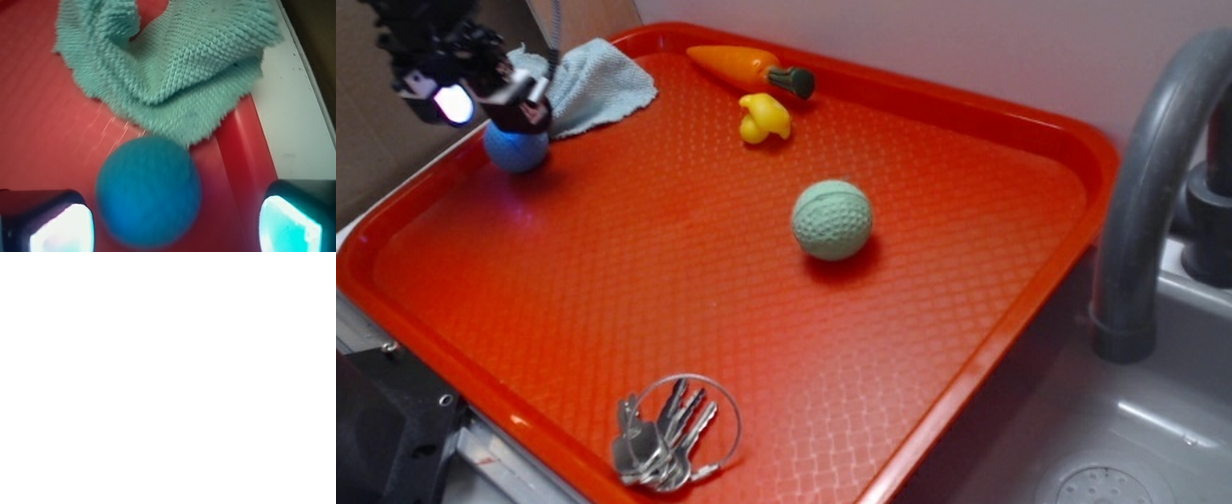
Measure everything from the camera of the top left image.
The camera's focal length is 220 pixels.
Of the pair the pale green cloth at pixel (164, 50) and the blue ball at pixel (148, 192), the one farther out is the pale green cloth.
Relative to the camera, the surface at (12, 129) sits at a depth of 11.1 centimeters.
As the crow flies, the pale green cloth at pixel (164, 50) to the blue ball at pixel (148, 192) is 5.9 centimeters.
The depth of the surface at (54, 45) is 11.4 centimeters.
